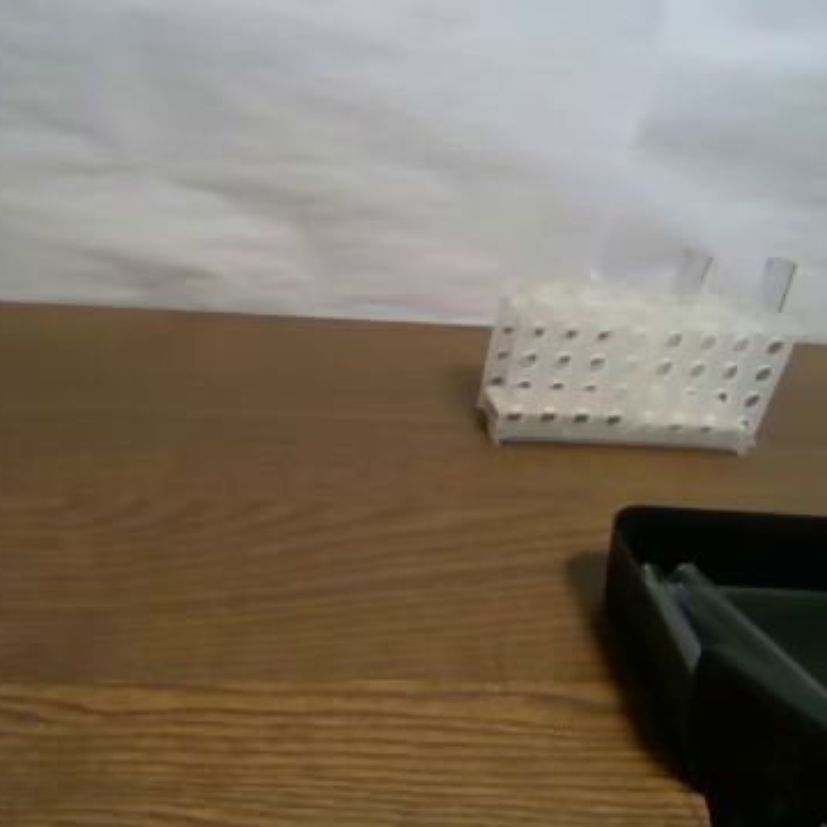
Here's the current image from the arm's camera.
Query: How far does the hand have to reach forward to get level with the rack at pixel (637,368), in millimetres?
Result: Approximately 373 mm
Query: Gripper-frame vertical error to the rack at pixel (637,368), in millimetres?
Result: 109 mm down
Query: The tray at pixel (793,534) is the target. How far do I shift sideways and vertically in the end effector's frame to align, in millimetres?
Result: 219 mm to the right; 140 mm down
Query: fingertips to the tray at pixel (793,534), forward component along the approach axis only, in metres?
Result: Approximately 0.242 m
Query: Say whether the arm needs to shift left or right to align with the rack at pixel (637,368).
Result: Right
